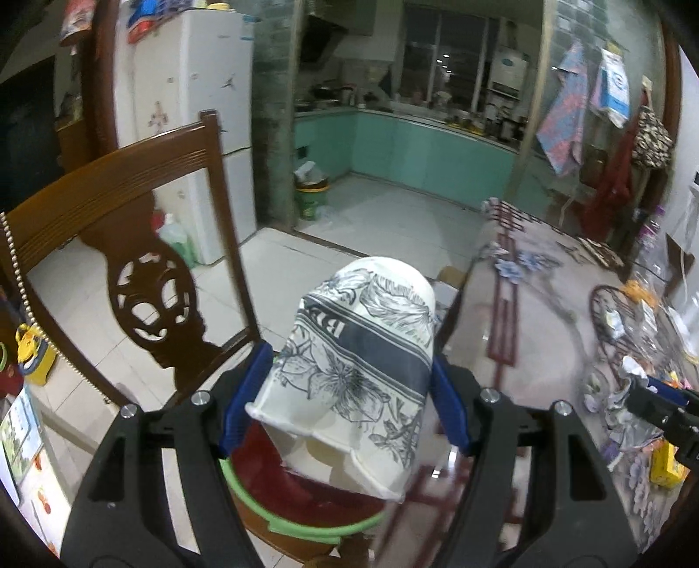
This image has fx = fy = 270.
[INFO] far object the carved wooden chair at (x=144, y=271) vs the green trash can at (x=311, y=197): the green trash can
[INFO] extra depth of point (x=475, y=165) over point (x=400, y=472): 84.8 inches
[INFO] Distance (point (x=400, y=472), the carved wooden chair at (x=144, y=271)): 16.9 inches
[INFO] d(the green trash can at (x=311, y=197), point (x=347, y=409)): 73.9 inches
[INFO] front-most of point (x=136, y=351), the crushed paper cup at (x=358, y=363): the crushed paper cup at (x=358, y=363)
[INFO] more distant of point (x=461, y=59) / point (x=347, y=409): point (x=461, y=59)
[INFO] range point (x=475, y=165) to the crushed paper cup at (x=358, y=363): 105.7 inches
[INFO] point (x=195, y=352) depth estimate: 17.8 inches
